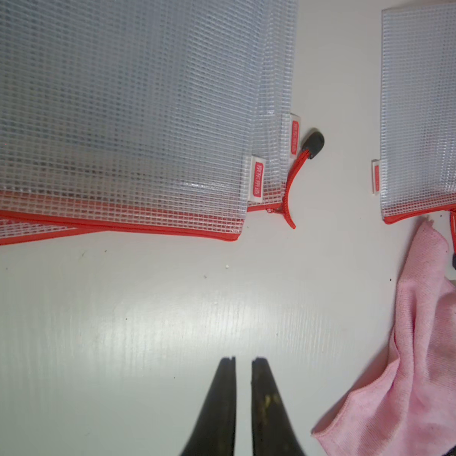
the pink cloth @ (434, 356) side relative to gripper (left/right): Right
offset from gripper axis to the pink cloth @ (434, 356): 217mm right, 165mm down
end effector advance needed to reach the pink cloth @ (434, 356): 134mm
